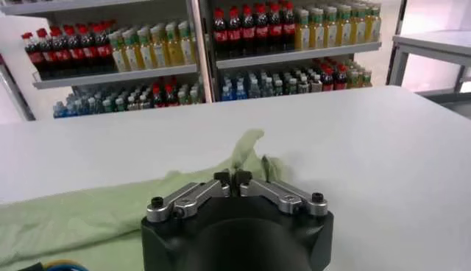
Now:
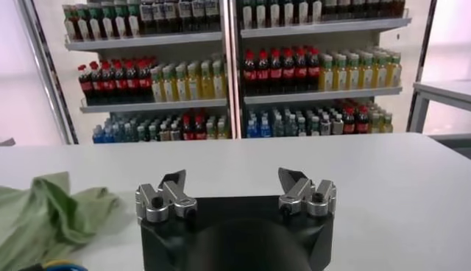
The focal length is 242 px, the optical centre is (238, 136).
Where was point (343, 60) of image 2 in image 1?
[320, 14]
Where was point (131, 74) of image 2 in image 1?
[87, 41]
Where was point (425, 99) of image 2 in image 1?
[404, 53]
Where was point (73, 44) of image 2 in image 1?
[11, 7]
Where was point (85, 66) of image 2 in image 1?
[30, 34]
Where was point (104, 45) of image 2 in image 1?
[49, 7]
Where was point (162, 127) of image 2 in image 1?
[130, 99]
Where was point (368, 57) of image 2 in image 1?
[346, 9]
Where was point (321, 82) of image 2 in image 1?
[298, 41]
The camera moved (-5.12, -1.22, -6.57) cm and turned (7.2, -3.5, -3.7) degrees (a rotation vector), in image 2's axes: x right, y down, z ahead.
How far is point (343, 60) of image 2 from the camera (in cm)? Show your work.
Same point in image 1: (320, 14)
Lens distortion: small
Without the rotation = (320, 14) rotated by (-7.2, 3.5, 3.7) degrees = (339, 53)
Shift in y = 53 - 60 = -7 px, too small to triangulate
Depth by eye ≈ 131.2 cm
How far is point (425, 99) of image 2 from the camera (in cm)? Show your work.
Same point in image 1: (404, 53)
Lens distortion: small
Without the rotation = (404, 53) rotated by (-7.2, 3.5, 3.7) degrees = (425, 94)
Shift in y = 94 - 99 = -5 px, too small to triangulate
Depth by eye ≈ 113.4 cm
